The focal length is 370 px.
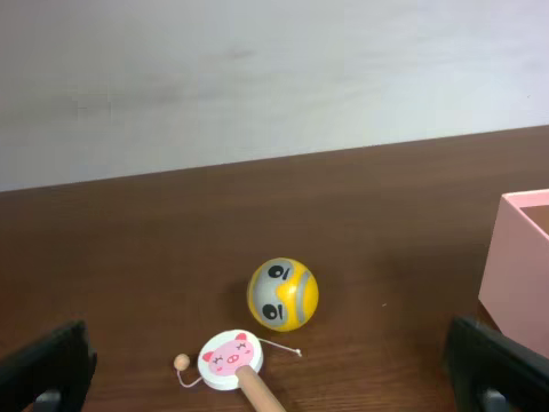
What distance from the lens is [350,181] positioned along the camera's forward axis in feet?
1.740

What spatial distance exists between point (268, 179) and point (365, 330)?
0.316m

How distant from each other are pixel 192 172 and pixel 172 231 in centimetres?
18.5

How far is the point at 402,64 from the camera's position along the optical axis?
56.8 centimetres

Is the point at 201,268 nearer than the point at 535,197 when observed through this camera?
No

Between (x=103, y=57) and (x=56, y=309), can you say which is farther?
(x=103, y=57)

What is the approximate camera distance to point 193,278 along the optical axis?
1.265 feet

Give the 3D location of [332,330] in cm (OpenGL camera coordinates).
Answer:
(4.8, -10.2, -30.6)

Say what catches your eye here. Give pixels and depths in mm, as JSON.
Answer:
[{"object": "yellow face ball", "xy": [283, 294], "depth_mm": 279}, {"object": "pig-face rattle drum", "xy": [231, 355], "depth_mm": 284}]

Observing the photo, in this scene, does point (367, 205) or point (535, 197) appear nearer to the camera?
point (535, 197)

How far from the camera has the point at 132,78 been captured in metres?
0.573

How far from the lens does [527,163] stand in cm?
51.1

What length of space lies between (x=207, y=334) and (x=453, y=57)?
1.747 feet

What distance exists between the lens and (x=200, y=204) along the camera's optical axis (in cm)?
52.8

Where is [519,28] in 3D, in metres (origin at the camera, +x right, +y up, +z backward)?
(0.362, 0.263, -0.546)

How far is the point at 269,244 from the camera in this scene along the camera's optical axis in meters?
0.422

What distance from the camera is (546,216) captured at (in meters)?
0.267

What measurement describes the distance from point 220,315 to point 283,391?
0.316 feet
